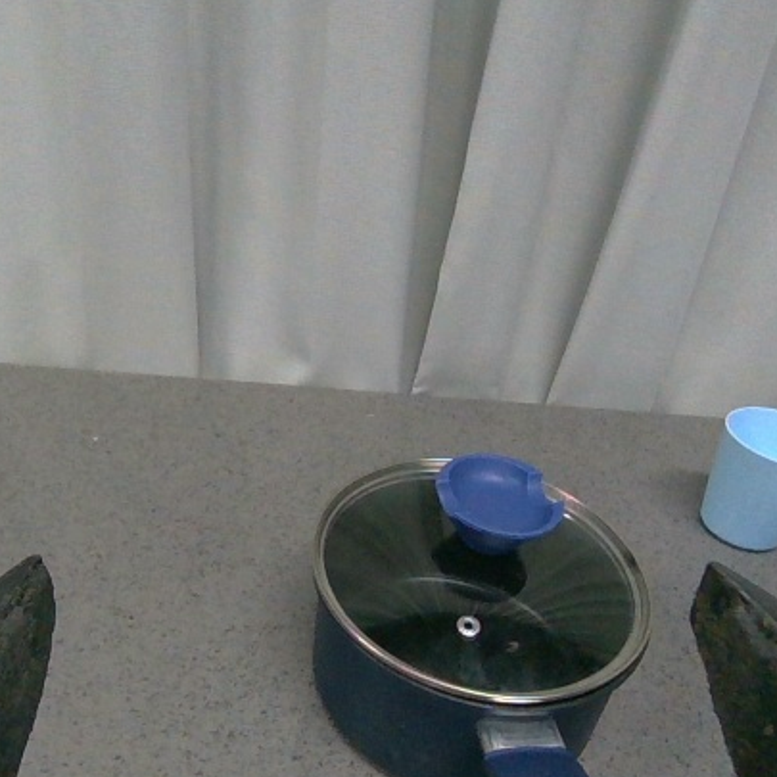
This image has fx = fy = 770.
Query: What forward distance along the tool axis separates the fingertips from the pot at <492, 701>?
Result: 5.7 in ahead.
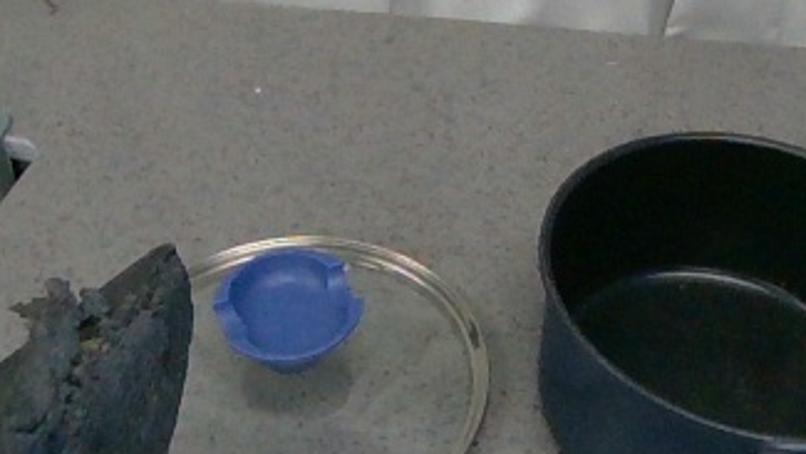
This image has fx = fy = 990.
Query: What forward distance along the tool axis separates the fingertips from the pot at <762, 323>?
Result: 11.0 in ahead.
